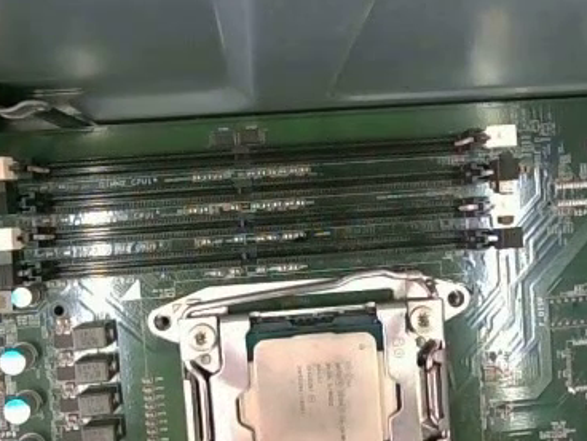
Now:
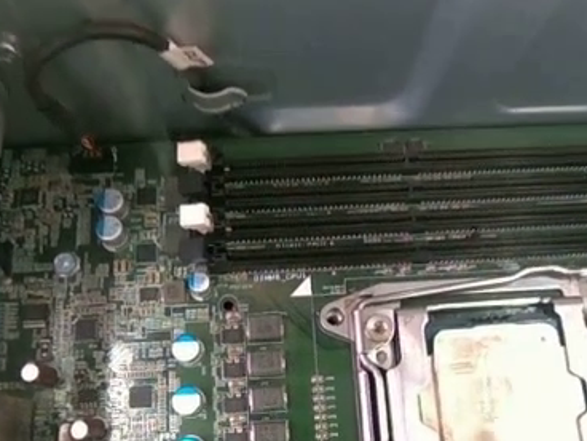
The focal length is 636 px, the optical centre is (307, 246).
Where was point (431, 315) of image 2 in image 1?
[254, 323]
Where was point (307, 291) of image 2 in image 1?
[135, 295]
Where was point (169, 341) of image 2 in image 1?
[2, 348]
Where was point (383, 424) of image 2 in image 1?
[205, 423]
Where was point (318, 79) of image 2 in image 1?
[124, 85]
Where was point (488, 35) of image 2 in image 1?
[291, 64]
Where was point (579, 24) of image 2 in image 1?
[391, 55]
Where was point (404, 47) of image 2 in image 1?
[204, 67]
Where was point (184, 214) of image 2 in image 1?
out of view
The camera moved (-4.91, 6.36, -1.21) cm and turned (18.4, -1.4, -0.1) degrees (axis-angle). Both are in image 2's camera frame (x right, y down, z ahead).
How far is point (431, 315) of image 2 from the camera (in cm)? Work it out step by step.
In image 1: (254, 323)
Lens distortion: small
Corrected for the turn = (254, 323) rotated by (-18.4, 1.4, 0.1) degrees = (265, 546)
Parallax in y = 546 - 315 = 231 px
Pixels from centre = 546 - 246 = 300 px
Depth = (focal length * move down - pixels from centre * move ahead) / parallax = (636 * 6.36 - 300 * (-1.21)) / 231 = (4044.96 - (-363)) / 231 = 4407.96 / 231 = 19.1 cm
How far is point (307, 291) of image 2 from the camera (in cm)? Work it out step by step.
In image 1: (135, 295)
Lens distortion: small
Corrected for the turn = (135, 295) rotated by (-18.4, 1.4, 0.1) degrees = (138, 512)
Parallax in y = 512 - 291 = 221 px
Pixels from centre = 512 - 246 = 266 px
Depth = (focal length * move down - pixels from centre * move ahead) / parallax = (636 * 6.36 - 266 * (-1.21)) / 221 = (4044.96 - (-321.86)) / 221 = 4366.82 / 221 = 19.8 cm
